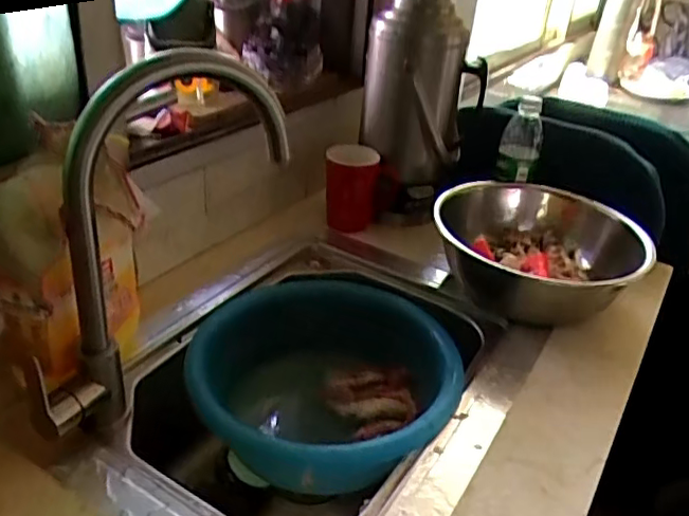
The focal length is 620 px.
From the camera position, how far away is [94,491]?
54.5 cm

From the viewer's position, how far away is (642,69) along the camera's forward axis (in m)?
2.451

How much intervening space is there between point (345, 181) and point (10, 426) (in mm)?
565

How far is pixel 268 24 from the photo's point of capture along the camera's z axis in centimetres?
106.5

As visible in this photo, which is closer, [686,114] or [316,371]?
[316,371]

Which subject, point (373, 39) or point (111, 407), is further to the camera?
point (373, 39)

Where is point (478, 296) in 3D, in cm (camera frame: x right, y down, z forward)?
(17.3, 5.0, 80.6)

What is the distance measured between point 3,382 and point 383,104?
622mm

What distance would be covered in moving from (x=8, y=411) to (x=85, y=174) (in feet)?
0.876

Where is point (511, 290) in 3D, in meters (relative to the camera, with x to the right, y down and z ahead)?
(0.205, 0.040, 0.764)

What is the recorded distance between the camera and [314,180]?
1065 mm

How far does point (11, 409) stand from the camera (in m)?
0.609

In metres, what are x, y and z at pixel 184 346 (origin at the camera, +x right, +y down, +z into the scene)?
(-0.188, 0.104, 0.733)

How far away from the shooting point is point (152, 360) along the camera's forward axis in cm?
69.8

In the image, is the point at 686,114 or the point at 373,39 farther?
the point at 686,114

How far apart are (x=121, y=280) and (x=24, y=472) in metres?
0.201

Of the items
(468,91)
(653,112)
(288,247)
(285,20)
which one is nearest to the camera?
(288,247)

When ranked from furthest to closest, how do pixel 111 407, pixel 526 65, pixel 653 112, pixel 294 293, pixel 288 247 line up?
pixel 653 112 > pixel 526 65 > pixel 288 247 > pixel 294 293 > pixel 111 407

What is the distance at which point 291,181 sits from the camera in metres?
1.048

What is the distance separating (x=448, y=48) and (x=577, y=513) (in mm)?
613

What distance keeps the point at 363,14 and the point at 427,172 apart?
0.337m

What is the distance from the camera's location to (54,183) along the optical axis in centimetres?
53.8

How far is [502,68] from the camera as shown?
1.854 m
